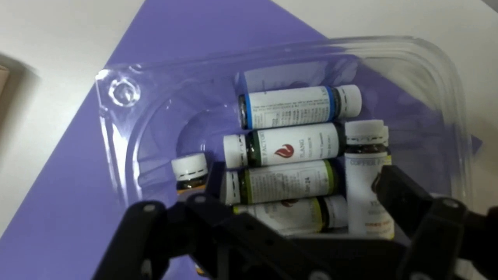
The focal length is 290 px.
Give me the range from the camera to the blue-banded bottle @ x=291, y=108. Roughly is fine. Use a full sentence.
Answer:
The depth of the blue-banded bottle @ x=291, y=108 is 18 centimetres.
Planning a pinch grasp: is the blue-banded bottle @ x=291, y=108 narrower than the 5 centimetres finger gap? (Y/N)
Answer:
Y
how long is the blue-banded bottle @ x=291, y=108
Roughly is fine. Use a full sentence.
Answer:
The overall length of the blue-banded bottle @ x=291, y=108 works out to 8 centimetres.
